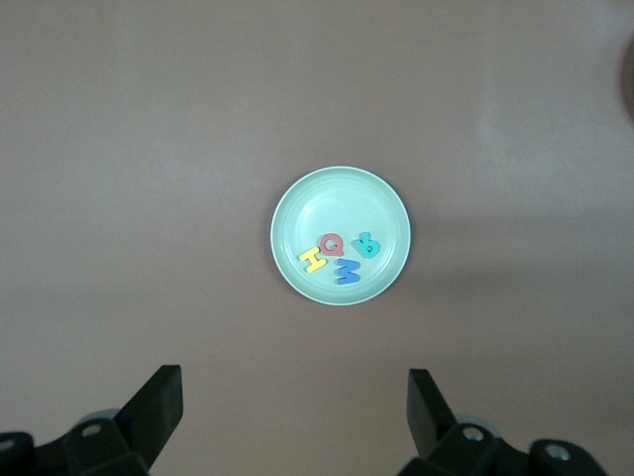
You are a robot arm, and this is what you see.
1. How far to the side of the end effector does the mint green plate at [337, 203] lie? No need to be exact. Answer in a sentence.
With respect to the gripper tips, the lateral displacement of the mint green plate is 3cm to the right.
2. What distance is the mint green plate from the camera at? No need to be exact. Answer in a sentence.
The camera is separated from the mint green plate by 57cm.
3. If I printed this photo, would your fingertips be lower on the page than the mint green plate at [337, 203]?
Yes.
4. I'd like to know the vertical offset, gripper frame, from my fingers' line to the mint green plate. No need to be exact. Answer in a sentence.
To line the gripper up with the mint green plate in its own frame, it must move 8cm up.
